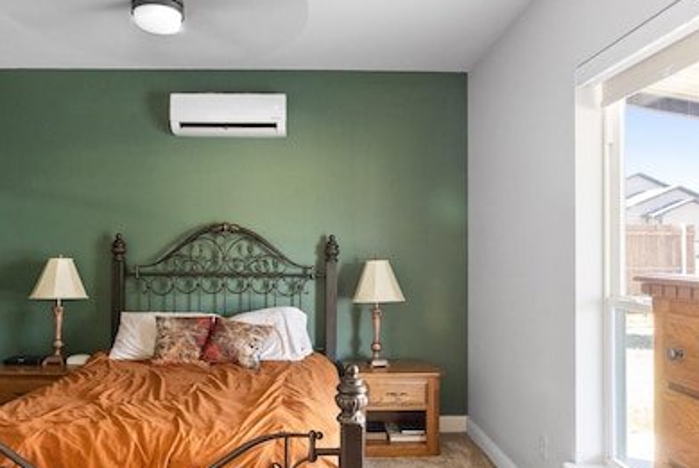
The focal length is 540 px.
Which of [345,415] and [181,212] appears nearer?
[345,415]

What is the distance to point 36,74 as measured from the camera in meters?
3.81

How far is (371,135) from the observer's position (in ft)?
13.1

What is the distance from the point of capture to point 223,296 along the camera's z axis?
3823mm

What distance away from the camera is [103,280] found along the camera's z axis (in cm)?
379

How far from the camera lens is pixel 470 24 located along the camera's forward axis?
3.21 meters

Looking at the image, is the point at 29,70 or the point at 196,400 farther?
the point at 29,70

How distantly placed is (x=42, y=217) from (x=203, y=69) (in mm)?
1606

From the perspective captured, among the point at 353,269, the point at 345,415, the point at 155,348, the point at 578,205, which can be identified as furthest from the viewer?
the point at 353,269

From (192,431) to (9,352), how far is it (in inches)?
101

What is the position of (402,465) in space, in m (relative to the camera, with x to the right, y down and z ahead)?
(0.32, 1.43, 3.32)

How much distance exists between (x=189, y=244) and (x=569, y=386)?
2.63 metres

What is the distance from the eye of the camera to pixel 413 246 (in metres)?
3.99

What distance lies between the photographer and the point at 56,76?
382 centimetres

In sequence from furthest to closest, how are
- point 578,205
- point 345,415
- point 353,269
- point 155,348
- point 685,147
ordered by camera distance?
point 353,269 > point 155,348 > point 578,205 > point 685,147 > point 345,415

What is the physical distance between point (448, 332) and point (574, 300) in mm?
1629

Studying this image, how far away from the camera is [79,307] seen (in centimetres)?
376

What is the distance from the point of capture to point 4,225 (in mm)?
3763

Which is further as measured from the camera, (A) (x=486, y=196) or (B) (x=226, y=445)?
(A) (x=486, y=196)

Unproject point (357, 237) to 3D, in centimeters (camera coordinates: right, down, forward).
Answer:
(5, 3, 395)

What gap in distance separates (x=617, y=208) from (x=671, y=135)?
0.41 metres

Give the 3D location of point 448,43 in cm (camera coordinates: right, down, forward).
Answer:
(62, -121, 350)

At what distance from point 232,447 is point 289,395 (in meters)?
0.66
